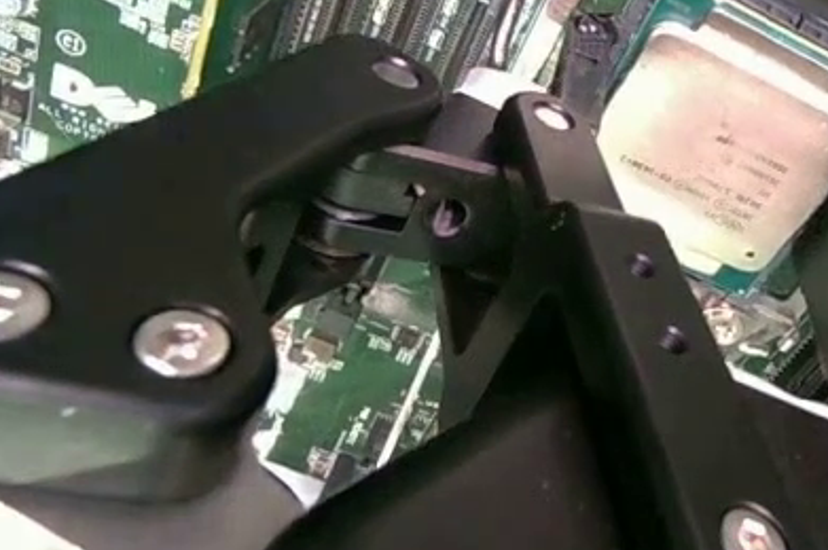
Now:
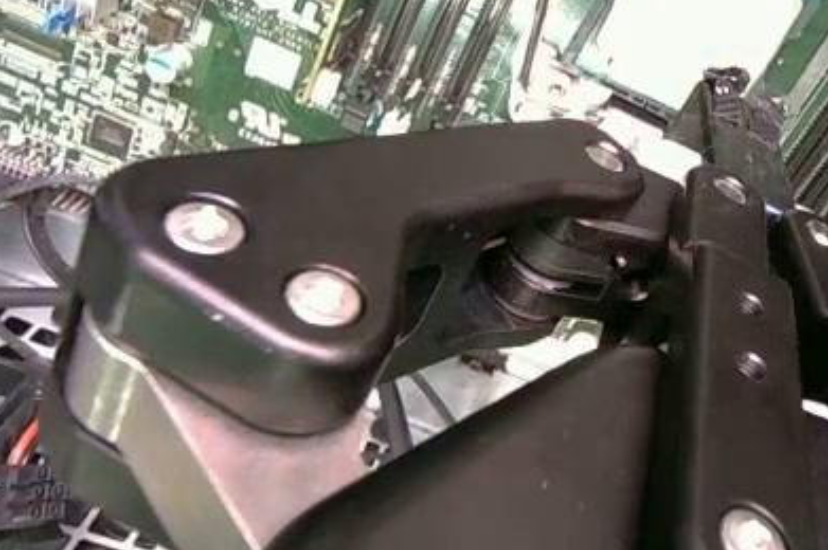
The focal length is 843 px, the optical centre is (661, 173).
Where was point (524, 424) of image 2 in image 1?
on the gripper
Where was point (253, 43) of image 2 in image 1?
hidden
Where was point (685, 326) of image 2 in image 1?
on the gripper
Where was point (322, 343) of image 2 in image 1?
on the gripper
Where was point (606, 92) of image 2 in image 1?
hidden
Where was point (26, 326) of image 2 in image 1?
out of view
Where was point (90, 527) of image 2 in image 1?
out of view
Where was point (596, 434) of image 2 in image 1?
on the gripper
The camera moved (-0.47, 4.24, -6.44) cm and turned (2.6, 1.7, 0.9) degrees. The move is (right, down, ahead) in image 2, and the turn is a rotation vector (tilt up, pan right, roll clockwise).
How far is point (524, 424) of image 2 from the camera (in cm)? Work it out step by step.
In image 1: it moves with the camera, so can't triangulate
Depth: about 7.3 cm
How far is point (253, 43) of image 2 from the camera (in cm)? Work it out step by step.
In image 1: hidden, so can't triangulate
Depth: about 22.5 cm
